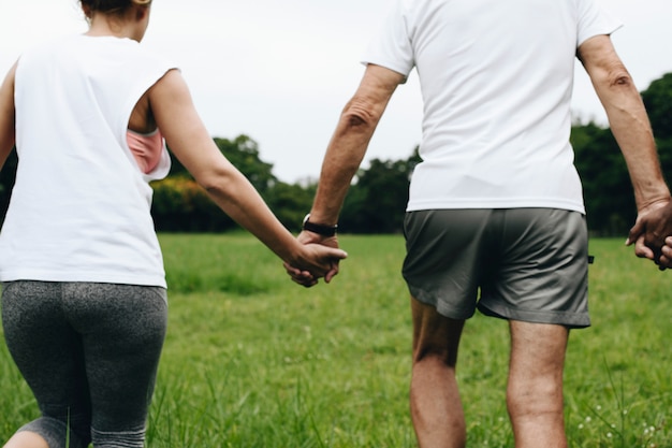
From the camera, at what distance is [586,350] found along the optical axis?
20.7ft

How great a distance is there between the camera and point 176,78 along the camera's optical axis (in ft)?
6.98

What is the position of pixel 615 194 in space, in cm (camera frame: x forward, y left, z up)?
(5081, -1767, 183)

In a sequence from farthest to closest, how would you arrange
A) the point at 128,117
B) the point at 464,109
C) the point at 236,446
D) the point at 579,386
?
the point at 579,386
the point at 236,446
the point at 464,109
the point at 128,117

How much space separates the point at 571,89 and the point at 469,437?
1.88 metres

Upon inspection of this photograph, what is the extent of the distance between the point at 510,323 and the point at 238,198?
0.90 m

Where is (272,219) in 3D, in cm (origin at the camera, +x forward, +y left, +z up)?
(238, 19, 1)

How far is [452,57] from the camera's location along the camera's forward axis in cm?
252

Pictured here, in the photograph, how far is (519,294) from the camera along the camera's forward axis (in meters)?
2.43

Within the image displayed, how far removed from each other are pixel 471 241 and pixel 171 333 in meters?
5.94

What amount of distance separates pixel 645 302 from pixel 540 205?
7.11 m

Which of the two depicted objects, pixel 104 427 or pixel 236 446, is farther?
pixel 236 446

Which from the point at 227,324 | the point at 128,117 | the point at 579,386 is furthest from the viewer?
the point at 227,324

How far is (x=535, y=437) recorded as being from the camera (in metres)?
2.29

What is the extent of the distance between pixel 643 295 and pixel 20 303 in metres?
8.64

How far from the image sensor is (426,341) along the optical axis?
2.73 m

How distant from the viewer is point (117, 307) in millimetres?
2037

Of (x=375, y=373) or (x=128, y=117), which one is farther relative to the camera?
(x=375, y=373)

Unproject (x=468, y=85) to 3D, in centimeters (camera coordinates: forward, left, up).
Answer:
(249, -41, 43)

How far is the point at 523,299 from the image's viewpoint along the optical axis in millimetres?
2410

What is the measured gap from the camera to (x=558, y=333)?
7.79 ft

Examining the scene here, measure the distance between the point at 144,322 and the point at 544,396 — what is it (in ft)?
3.77

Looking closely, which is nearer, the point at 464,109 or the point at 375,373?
the point at 464,109
